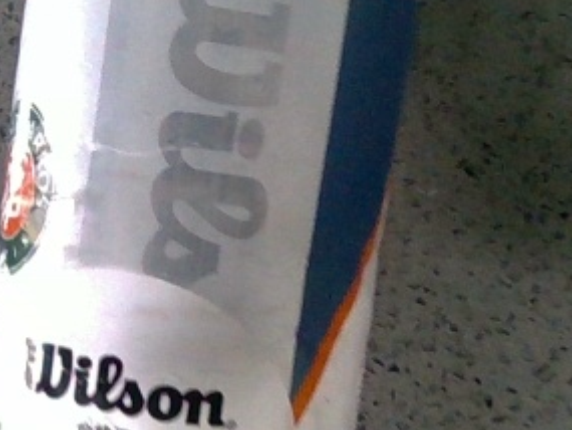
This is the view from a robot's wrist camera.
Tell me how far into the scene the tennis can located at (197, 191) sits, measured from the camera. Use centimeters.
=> 12.2
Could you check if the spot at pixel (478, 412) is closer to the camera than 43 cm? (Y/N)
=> Y
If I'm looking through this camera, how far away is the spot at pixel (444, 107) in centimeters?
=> 18.4
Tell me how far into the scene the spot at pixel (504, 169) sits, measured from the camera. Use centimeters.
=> 18.0
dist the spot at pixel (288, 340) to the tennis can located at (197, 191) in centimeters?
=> 2.7
